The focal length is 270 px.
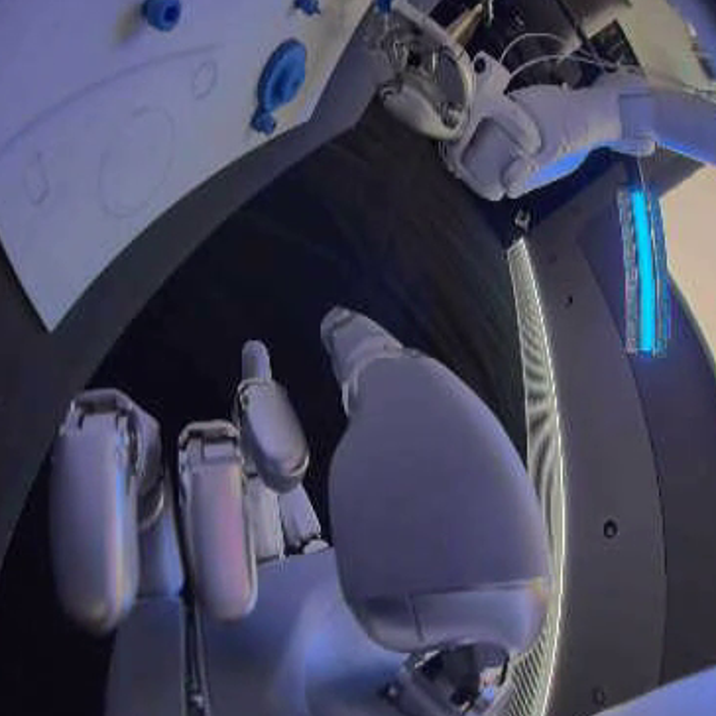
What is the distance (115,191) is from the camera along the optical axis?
109 mm

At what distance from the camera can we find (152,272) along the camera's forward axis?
21.6cm

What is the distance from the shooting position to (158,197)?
6.15 inches

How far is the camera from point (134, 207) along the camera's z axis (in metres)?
0.135

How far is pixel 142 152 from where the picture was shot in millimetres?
114

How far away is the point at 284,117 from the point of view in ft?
0.889
